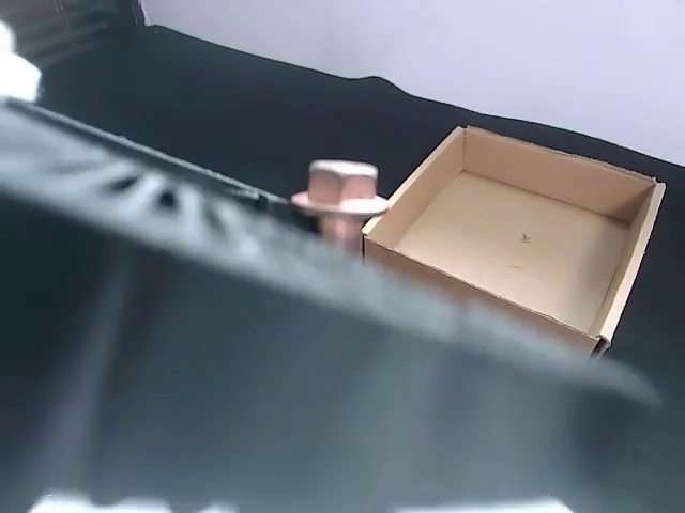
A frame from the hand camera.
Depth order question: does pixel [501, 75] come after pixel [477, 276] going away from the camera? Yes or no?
Yes
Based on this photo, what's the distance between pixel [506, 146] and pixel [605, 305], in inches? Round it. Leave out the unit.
6
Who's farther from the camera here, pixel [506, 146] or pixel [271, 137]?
pixel [271, 137]
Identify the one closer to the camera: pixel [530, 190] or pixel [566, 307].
pixel [566, 307]
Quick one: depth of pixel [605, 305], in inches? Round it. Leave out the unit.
11
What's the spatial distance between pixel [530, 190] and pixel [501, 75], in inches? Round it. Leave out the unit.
5
